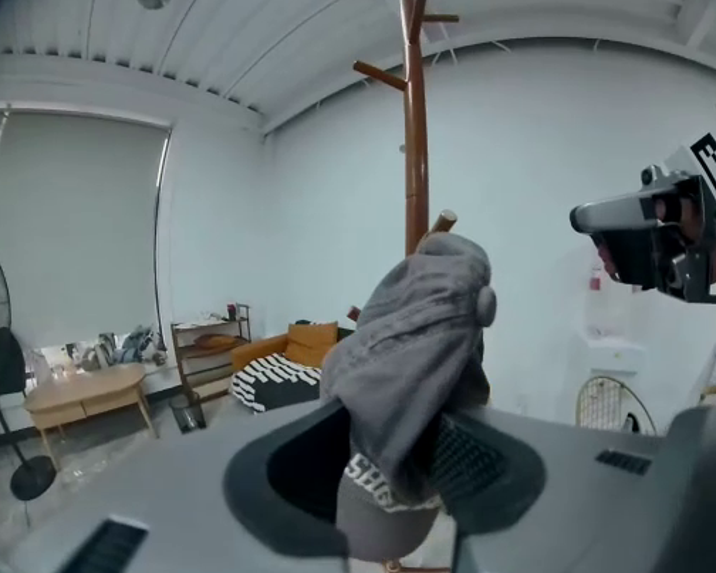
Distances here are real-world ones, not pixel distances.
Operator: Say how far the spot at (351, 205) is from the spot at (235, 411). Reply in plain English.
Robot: My estimate is 1.83 m.
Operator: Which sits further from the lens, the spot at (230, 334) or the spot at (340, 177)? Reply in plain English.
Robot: That's the spot at (230, 334).
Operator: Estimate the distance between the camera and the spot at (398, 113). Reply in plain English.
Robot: The spot at (398, 113) sits about 1.36 m away.
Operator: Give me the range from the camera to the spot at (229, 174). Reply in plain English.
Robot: About 1.97 m.
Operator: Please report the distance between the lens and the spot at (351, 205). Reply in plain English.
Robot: Around 1.62 m.
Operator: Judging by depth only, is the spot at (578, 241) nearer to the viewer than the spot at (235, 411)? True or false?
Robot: true
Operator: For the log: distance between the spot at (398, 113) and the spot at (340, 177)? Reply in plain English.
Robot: The distance is about 0.68 m.
